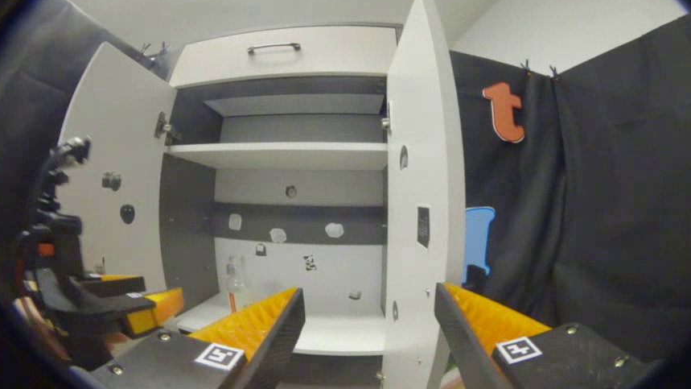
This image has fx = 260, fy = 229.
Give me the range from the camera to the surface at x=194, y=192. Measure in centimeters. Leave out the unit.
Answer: 56.6
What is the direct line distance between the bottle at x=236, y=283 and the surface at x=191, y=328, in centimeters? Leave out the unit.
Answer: 23.4
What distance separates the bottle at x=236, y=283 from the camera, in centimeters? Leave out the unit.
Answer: 66.8
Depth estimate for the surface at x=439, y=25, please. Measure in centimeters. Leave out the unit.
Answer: 18.5
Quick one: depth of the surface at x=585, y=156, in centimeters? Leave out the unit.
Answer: 68.2
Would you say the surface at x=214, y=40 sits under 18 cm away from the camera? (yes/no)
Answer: No
